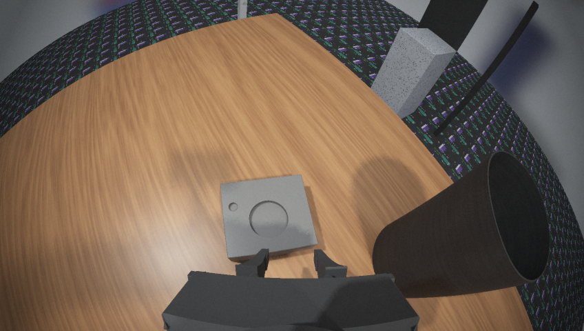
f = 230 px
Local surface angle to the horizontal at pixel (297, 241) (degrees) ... 0
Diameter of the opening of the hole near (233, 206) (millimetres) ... 9
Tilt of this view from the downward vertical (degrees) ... 31
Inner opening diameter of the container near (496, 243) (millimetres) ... 98
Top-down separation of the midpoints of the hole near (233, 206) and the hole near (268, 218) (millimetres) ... 36
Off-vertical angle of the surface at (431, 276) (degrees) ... 0
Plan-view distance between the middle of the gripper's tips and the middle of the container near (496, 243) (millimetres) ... 154
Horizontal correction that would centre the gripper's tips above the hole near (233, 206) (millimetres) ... 70
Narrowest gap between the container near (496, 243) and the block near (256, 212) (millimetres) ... 73
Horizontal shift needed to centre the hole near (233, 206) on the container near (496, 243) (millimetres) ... 210
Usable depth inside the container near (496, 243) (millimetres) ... 160
